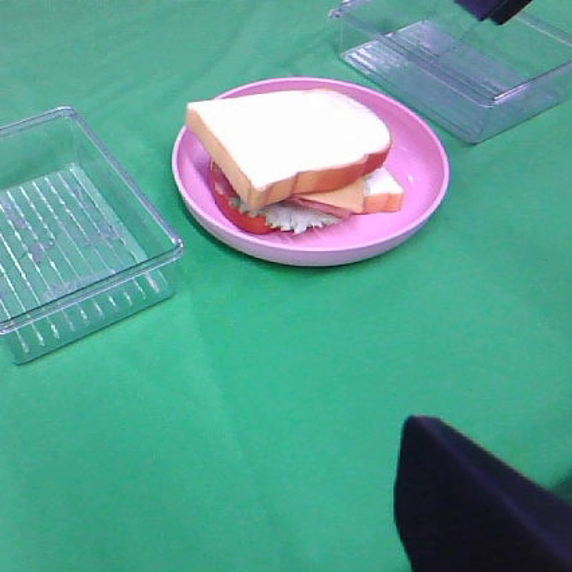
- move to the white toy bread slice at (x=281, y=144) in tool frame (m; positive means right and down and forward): [0.071, -0.003, 0.382]
